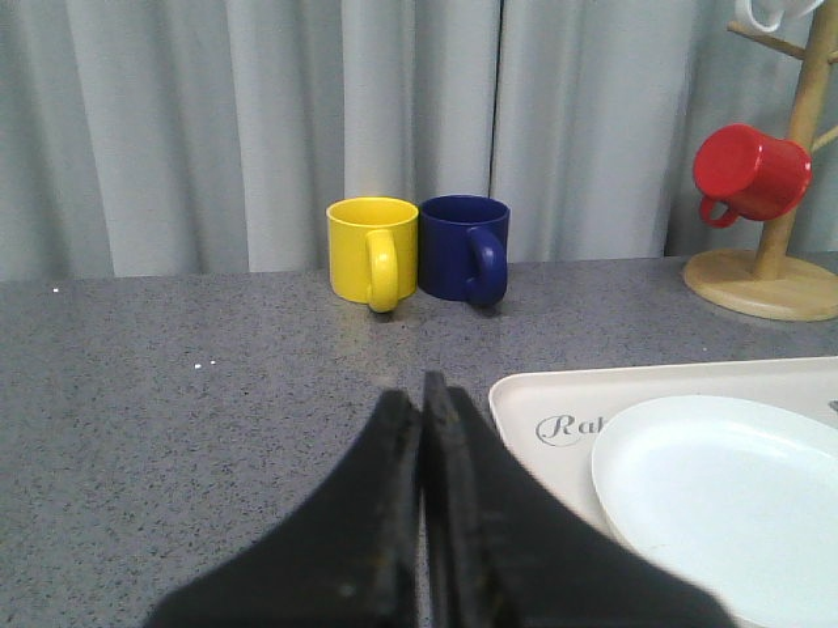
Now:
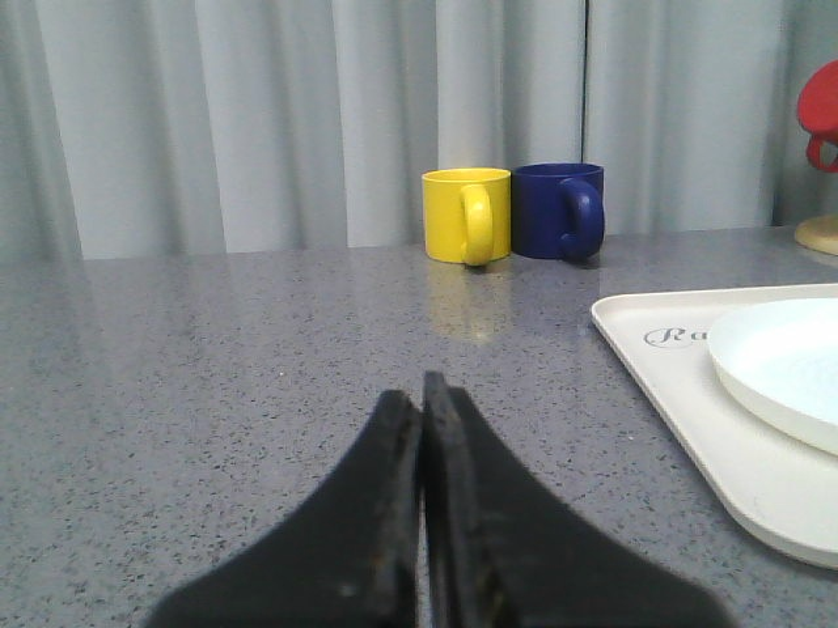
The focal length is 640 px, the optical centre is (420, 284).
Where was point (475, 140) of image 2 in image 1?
[384, 164]
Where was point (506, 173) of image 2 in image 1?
[413, 211]
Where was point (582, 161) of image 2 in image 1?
[489, 192]
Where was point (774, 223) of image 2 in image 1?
[666, 253]
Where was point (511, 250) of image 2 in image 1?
[418, 286]
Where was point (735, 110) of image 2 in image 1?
[637, 148]
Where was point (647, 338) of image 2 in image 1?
[539, 430]
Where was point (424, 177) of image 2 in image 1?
[329, 213]
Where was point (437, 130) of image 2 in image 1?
[344, 152]
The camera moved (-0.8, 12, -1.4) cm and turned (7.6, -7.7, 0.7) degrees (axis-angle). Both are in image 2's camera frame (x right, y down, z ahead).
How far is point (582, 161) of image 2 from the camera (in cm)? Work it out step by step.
In image 1: (489, 192)
Lens distortion: small
Without the rotation = (489, 192) rotated by (-7.6, 7.7, -0.7) degrees = (576, 275)
Parallax in y = 275 − 161 = 114 px
Pixels from centre = 275 − 284 = -9 px
Depth = (focal length × move down − pixels from centre × move ahead) / parallax = (640 × 12 − (-9) × (-1.4)) / 114 = (7680 − 12.6) / 114 = 7667.4 / 114 = 67.3 cm
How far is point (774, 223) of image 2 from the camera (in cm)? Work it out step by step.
In image 1: (666, 253)
Lens distortion: small
Without the rotation = (666, 253) rotated by (-7.6, 7.7, -0.7) degrees = (772, 335)
Parallax in y = 335 − 223 = 112 px
Pixels from centre = 335 − 284 = 51 px
Depth = (focal length × move down − pixels from centre × move ahead) / parallax = (640 × 12 − 51 × (-1.4)) / 112 = (7680 − (-71.4)) / 112 = 7751.4 / 112 = 69.2 cm
